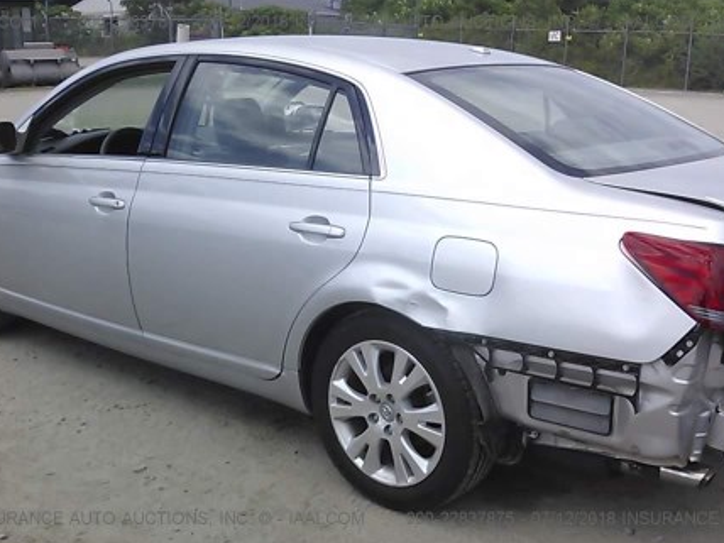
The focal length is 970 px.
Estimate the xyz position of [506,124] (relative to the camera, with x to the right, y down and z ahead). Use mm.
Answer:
(522, -529, 3500)

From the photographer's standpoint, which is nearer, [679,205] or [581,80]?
[679,205]

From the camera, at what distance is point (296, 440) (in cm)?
422

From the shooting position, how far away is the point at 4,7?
60.5m

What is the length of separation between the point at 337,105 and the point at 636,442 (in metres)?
1.71

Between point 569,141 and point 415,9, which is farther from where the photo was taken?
point 415,9

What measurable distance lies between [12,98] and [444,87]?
2395cm

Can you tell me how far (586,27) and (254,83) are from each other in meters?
36.9

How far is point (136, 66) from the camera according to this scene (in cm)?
454

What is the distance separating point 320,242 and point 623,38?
3430 centimetres

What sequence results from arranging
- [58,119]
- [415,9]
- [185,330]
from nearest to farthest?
[185,330] < [58,119] < [415,9]

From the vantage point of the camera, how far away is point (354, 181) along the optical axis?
3583mm

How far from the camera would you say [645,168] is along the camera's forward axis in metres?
3.47

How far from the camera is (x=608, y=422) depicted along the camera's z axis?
9.80ft

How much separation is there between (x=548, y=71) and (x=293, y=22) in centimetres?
4563

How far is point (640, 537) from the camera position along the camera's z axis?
3.41 metres

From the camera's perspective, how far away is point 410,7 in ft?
198

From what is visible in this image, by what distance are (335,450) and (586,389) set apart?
1.10 metres

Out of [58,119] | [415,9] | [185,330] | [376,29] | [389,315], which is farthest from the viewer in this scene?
[415,9]

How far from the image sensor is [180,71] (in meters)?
4.32

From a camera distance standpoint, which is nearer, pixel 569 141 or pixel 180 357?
pixel 569 141

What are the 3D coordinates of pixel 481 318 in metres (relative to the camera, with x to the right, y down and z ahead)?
(0.39, 0.15, 3.14)

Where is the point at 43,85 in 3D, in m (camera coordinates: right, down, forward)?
(-9.59, -5.59, 29.80)
